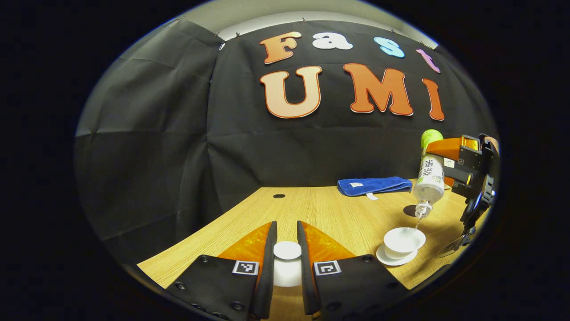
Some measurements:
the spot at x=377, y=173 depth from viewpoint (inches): 24.6
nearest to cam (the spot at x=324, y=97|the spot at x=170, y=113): spot at x=170, y=113
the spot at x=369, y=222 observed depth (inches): 13.0
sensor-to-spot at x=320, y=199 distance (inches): 22.8
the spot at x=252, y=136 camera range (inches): 28.7
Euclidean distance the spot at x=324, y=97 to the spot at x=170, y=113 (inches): 28.0
